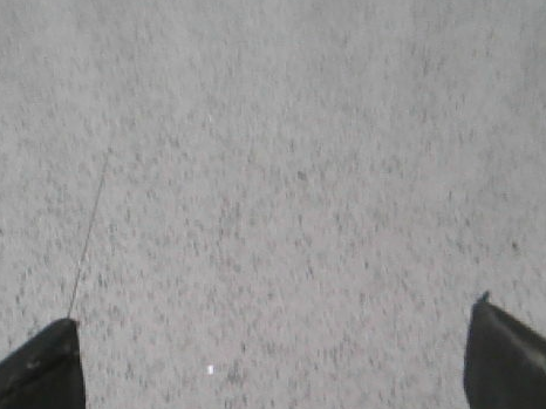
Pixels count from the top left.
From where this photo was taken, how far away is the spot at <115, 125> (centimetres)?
38.6 cm
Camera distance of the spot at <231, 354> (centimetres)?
27.9 cm
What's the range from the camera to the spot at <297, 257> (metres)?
0.316 m
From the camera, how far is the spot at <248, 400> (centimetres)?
26.5 cm
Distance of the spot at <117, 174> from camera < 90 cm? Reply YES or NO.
YES
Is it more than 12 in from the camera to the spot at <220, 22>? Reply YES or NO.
YES
